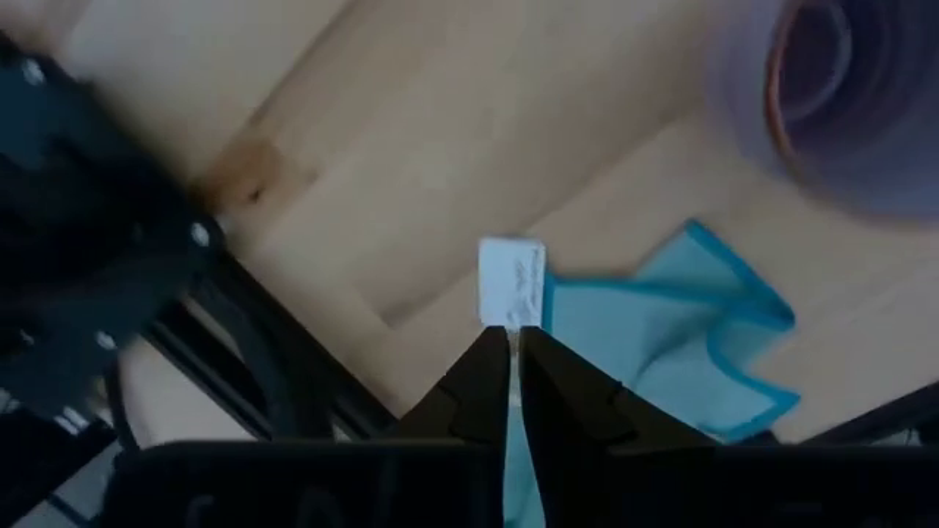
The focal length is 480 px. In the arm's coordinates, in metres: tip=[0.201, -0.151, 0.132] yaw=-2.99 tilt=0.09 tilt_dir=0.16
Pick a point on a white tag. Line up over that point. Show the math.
White tag: pixel (511, 283)
Spot straight below the gripper: (519, 209)
Gap right in the picture ≈ -0.003 m
Gap up in the picture ≈ -0.042 m
Picture right, in the arm's axes = (cos(yaw), sin(yaw)) = (cos(-2.99), sin(-2.99)) = (-0.989, -0.151)
Picture up, in the arm's axes = (-sin(yaw), cos(yaw)) = (0.151, -0.989)
Move = gap right × picture right + gap up × picture up = -0.003 × (-0.989, -0.151) + (-0.042) × (0.151, -0.989) = (-0.003, 0.042) m
Goal = tip + move = (0.201, -0.151) + (-0.003, 0.042) = (0.198, -0.109) m
Distance to move = √((-0.003)² + 0.042²) = 0.042 m
Lined up before moving (within 0.02 m)? 0.042 ≥ 0.02, so no
